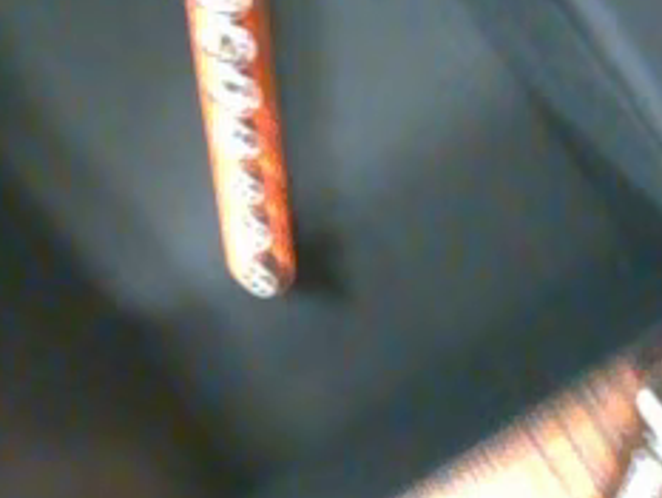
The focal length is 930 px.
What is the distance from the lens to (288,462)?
28.7cm

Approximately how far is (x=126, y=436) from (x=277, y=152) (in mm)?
100

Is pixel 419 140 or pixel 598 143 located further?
pixel 419 140

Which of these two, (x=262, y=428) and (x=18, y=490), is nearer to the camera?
(x=18, y=490)

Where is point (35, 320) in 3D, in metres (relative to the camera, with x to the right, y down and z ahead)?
(-0.092, 0.022, 0.278)

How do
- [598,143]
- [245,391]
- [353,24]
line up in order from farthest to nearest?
[245,391] > [353,24] > [598,143]

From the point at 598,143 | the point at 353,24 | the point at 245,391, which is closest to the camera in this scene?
the point at 598,143

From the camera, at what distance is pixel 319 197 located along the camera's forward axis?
0.893 feet

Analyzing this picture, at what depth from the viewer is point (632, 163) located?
21.8cm

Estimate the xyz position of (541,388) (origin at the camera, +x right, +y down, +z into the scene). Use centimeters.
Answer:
(4.7, 3.1, 21.3)

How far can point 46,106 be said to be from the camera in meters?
0.27

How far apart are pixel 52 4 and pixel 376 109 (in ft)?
0.32

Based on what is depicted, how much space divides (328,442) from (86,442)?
7.3 cm

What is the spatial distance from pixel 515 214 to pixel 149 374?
12.0cm

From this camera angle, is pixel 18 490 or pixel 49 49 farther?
pixel 49 49

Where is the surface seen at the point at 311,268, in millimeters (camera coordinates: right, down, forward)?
(-7, 6, 276)

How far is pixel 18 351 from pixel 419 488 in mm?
137

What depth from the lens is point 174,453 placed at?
0.932 feet

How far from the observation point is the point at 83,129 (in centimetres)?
26.8

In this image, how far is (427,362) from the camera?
28.1 centimetres

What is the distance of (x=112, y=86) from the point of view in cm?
26.6

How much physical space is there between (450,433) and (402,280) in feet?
0.21

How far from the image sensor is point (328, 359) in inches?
11.09
